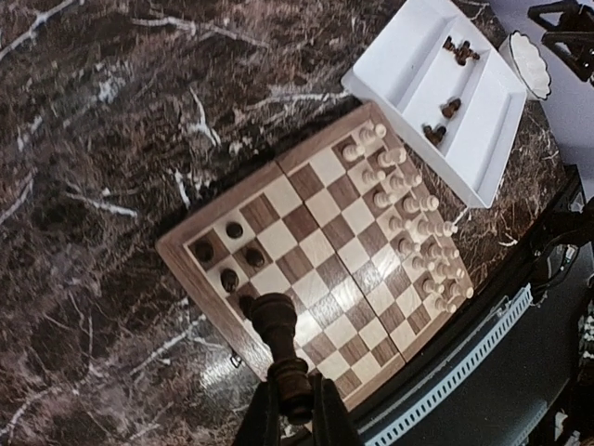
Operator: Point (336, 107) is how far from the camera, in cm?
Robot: 36cm.
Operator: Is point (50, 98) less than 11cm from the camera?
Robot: No.
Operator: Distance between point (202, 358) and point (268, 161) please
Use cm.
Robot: 22cm.
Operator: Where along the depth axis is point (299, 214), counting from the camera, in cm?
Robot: 32cm.
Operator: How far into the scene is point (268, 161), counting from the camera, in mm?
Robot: 335mm.
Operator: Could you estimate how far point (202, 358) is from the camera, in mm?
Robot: 314mm.
